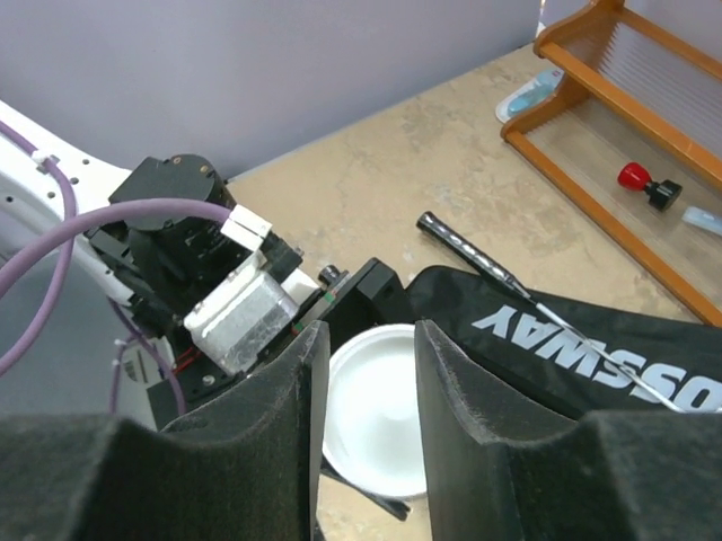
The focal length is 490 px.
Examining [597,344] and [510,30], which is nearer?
[597,344]

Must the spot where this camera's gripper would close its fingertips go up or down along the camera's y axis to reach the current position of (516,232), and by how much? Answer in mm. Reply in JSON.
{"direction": "up", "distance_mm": 71}

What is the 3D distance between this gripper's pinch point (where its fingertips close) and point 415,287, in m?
0.508

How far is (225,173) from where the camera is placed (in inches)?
34.29

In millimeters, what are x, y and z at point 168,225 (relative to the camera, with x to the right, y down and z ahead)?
(-101, -23, 261)

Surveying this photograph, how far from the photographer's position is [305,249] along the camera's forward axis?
738 millimetres

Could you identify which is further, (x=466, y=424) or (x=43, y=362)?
(x=43, y=362)

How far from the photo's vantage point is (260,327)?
20.9 centimetres

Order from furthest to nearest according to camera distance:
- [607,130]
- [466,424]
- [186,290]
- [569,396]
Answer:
[607,130]
[569,396]
[186,290]
[466,424]

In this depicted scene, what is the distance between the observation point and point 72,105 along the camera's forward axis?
26.66 inches

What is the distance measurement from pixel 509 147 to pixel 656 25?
0.246m

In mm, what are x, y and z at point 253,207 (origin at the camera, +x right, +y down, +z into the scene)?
(-173, -100, 797)

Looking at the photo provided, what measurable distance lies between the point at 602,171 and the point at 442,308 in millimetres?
330

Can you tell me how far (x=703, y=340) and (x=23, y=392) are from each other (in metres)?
0.872

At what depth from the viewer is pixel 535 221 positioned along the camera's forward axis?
69.6 cm

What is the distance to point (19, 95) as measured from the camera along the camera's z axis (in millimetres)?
640

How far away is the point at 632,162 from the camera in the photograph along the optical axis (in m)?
0.666

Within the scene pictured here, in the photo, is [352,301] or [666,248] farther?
[666,248]

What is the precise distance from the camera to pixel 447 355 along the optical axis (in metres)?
0.109

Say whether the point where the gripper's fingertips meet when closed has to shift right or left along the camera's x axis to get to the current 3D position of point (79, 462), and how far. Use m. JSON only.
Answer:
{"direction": "left", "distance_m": 0.022}

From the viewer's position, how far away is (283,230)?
763 mm

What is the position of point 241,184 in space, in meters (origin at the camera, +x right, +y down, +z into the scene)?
(-0.198, -0.144, 0.827)

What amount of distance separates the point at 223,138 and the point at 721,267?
0.750 meters

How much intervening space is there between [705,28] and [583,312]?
38.3 cm

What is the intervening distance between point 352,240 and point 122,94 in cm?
38.1

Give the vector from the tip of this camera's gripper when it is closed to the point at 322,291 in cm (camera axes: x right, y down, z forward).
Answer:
(-2.4, -0.6, 11.8)

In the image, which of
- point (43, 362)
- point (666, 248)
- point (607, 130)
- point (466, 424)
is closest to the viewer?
point (466, 424)
